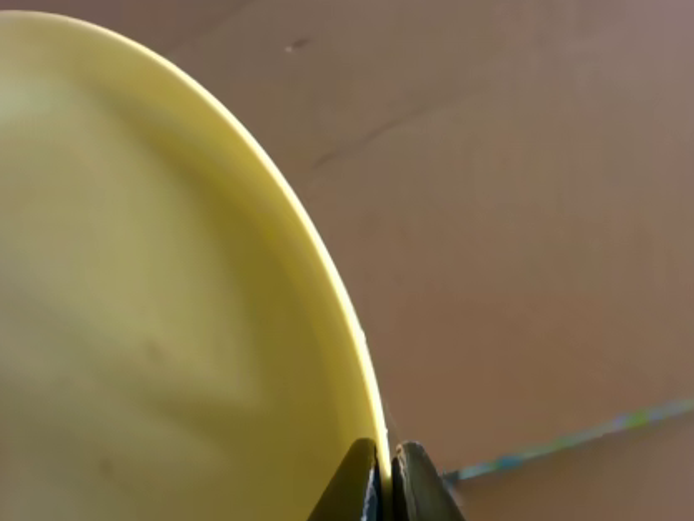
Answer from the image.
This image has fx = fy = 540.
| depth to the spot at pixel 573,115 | 45.1 cm |
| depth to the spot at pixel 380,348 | 67.5 cm |
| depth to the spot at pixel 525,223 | 53.4 cm |
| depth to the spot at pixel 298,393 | 10.7 cm |
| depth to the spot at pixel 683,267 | 59.7 cm |
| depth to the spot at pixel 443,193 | 50.5 cm |
